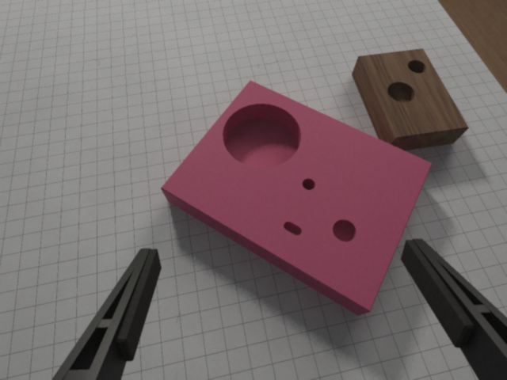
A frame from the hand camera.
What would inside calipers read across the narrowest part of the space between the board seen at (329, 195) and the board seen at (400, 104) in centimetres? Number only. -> 0.7
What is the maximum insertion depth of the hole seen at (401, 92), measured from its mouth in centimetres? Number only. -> 0.7
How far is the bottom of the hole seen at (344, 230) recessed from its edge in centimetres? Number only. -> 0.7
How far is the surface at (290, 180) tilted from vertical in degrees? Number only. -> 90
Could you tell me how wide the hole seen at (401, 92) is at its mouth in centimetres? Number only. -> 1.8
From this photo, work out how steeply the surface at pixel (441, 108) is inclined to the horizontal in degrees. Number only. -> 0
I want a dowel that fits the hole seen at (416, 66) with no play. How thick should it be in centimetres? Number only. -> 1.3
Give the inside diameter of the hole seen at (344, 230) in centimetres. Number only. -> 1.2
